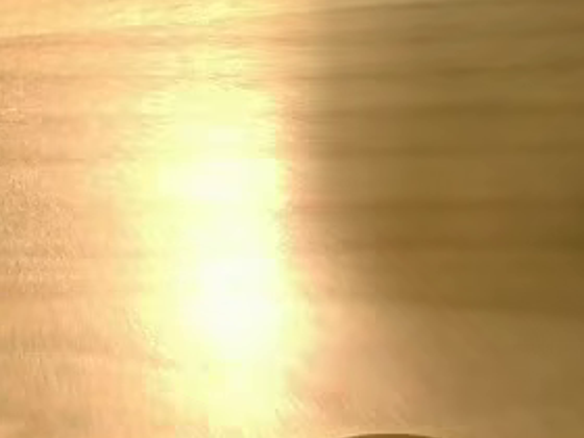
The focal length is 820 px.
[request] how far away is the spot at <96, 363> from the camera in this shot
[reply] 16.6 centimetres
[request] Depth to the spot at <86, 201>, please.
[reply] 15.6 centimetres
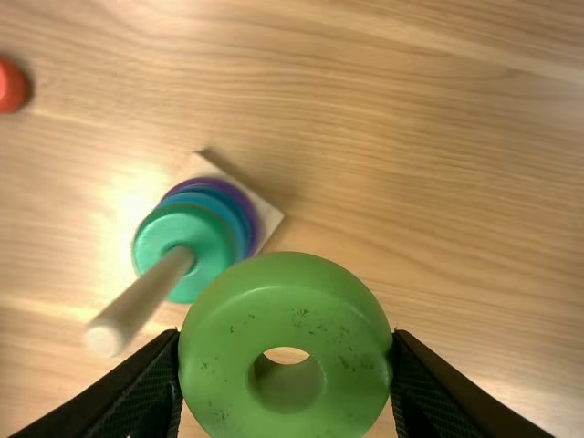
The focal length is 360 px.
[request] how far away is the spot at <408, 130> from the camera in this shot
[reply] 27.8 centimetres
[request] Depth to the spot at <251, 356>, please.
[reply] 8.1 centimetres
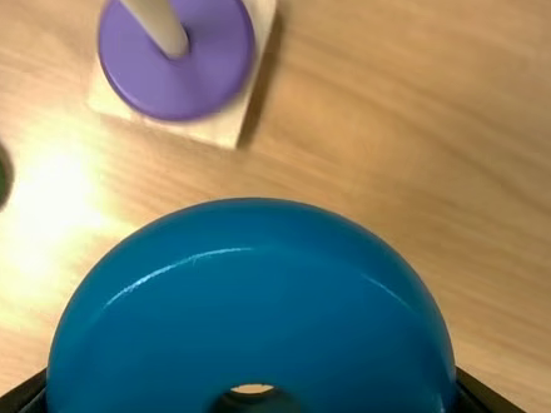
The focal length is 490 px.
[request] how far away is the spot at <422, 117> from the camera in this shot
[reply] 28.3 centimetres
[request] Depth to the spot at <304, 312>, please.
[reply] 6.9 centimetres
